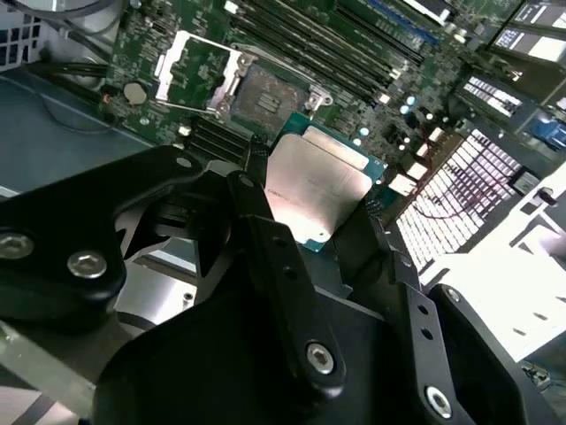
<question>What depth would a depth sensor at the camera report for the surface at (377, 266) in centimeters?</question>
<answer>12.2 centimetres</answer>
<question>Is the cpu located at (318, 189) more distant from the camera than 9.3 centimetres?</question>
<answer>Yep</answer>
<question>what depth is the surface at (251, 79) at
Measure in centimeters.</question>
<answer>31.6 centimetres</answer>
<question>Tell me the distance from the viewpoint to the surface at (55, 292). Measure in centimeters.</question>
<answer>5.7 centimetres</answer>
<question>Is the surface at (156, 243) farther from the camera than the surface at (237, 377), or is it the other way around?</question>
<answer>The surface at (156, 243)</answer>
<question>What distance is the surface at (195, 91) from the camera at in centimeters?</question>
<answer>32.5 centimetres</answer>
